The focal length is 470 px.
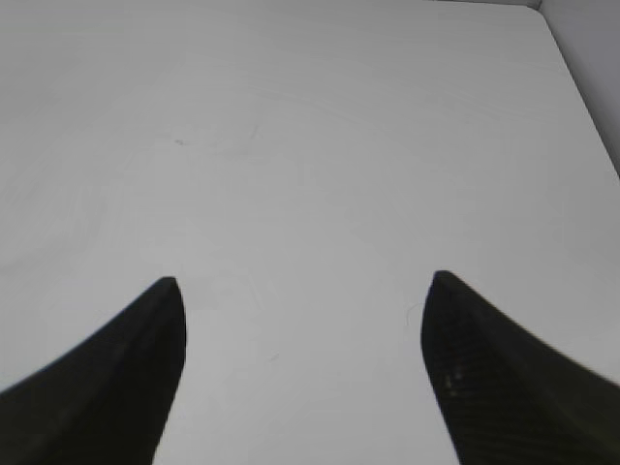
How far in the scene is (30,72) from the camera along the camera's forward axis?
1.641ft

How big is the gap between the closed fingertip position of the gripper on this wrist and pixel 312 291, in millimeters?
238

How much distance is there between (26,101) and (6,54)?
8.9cm

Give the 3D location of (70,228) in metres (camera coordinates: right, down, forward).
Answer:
(-0.194, 0.011, 0.385)

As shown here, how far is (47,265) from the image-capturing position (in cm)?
36.3

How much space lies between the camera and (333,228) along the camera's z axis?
0.392 meters

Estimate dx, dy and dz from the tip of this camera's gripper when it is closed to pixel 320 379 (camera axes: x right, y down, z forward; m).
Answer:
(0.007, 0.084, 0.197)

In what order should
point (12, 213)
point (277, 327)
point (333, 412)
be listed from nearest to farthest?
point (333, 412)
point (277, 327)
point (12, 213)

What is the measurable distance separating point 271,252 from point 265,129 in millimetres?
141

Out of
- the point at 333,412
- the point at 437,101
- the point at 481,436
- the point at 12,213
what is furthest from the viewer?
the point at 437,101

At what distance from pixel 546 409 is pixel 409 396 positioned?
0.264 metres

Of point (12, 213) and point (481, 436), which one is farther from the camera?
point (12, 213)

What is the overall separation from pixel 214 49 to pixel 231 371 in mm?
364

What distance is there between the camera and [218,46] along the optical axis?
539 mm

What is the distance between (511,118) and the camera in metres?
0.480

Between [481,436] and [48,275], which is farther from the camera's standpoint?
[48,275]

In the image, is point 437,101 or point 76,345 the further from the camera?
point 437,101

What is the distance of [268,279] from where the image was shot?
362 millimetres

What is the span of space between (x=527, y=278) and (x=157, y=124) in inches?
13.97

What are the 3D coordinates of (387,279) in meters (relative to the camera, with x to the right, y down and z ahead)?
(0.058, 0.050, 0.365)

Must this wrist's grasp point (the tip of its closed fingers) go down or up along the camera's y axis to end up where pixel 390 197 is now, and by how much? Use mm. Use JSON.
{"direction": "up", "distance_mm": 41}

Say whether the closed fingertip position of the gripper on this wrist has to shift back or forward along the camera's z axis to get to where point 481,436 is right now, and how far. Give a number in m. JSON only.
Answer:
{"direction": "back", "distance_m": 0.030}

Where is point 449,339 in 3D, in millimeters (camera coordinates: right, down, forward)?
(30, 27, 105)

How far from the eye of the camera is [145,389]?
9.3 centimetres

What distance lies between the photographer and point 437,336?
11.2 cm

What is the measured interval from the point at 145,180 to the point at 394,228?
0.717ft

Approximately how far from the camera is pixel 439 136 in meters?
0.462
